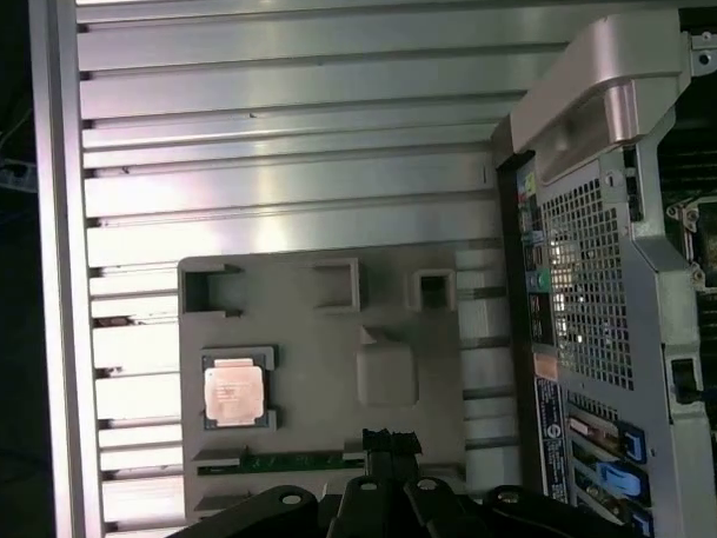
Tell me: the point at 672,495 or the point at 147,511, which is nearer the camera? The point at 672,495 is closer to the camera.
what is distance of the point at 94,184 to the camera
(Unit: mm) Maybe 370 mm.
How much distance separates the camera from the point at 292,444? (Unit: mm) Roughly 358 mm from the viewpoint.
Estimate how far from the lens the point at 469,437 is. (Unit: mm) Approximately 366 mm.
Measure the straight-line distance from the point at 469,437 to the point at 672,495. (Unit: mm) About 175 mm.
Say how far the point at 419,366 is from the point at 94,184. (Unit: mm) 295 mm or so.
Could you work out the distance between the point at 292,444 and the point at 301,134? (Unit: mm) It comes to 244 mm.
